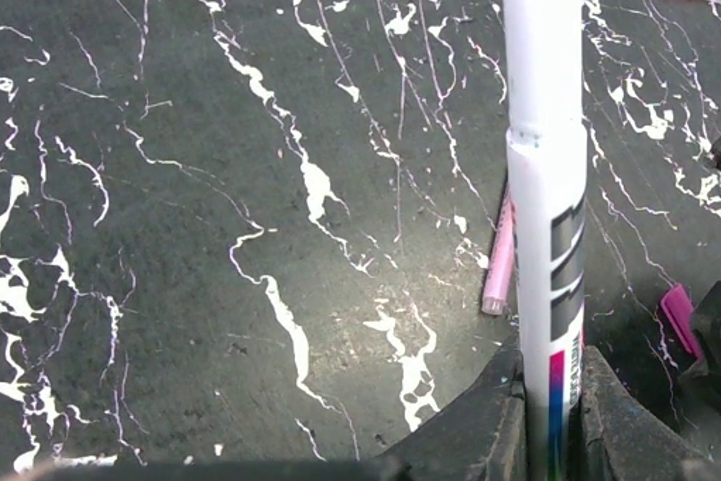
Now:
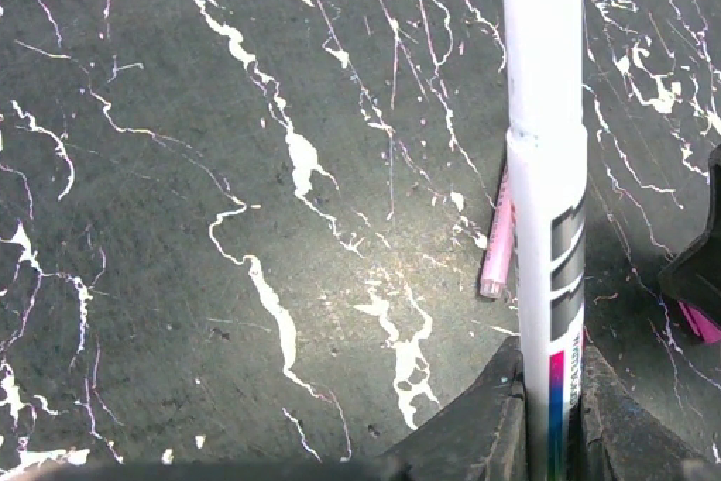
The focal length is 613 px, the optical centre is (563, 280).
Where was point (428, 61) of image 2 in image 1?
[433, 94]
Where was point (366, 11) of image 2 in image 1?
[375, 50]
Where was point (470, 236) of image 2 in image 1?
[472, 256]
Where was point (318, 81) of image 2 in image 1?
[330, 114]
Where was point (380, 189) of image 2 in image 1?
[388, 214]
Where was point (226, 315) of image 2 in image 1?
[244, 331]
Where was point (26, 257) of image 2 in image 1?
[64, 278]
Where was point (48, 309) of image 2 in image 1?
[83, 326]
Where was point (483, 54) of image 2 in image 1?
[484, 87]
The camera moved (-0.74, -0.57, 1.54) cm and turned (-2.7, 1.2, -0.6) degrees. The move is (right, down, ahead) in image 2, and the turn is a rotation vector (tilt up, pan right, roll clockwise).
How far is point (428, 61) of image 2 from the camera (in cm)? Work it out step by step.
Match in image 1: (433, 94)
Lens distortion: small
Corrected for the turn = (433, 94) rotated by (2.7, -1.2, 0.6) degrees = (420, 60)
Parallax in x = 420 - 428 = -8 px, too small to triangulate
Estimated depth ≈ 29.0 cm
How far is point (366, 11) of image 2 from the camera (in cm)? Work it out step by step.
Match in image 1: (375, 50)
Lens distortion: small
Corrected for the turn = (375, 50) rotated by (2.7, -1.2, 0.6) degrees = (360, 13)
Parallax in x = 360 - 366 = -6 px, too small to triangulate
Estimated depth ≈ 28.3 cm
